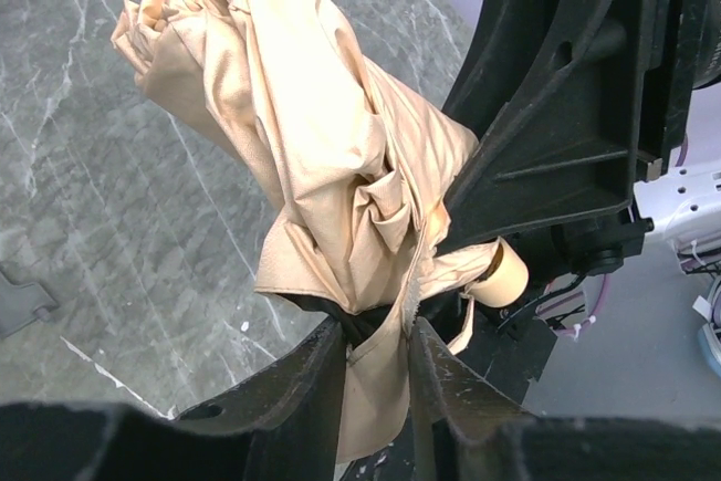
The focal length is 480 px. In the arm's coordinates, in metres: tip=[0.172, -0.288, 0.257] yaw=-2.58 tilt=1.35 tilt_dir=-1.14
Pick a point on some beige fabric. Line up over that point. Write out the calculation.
Beige fabric: at (253, 66)
Where the gripper would land: (378, 324)
Offset right in the picture ~ -0.055 m
Offset up in the picture ~ 0.043 m
Picture right, in the arm's axes = (cos(yaw), sin(yaw)) = (cos(-2.58), sin(-2.58)) = (-0.846, -0.533)
Picture up, in the arm's axes = (-sin(yaw), cos(yaw)) = (0.533, -0.846)
Move = offset right * picture right + offset up * picture up = -0.055 * (-0.846, -0.533) + 0.043 * (0.533, -0.846) = (0.069, -0.007) m
New position = tip + move = (0.172, -0.288) + (0.069, -0.007) = (0.241, -0.295) m
Length of the move = sqrt(0.069**2 + (-0.007)**2) = 0.069 m
Lined up before moving (within 0.02 m)? 0.069 >= 0.02, so no
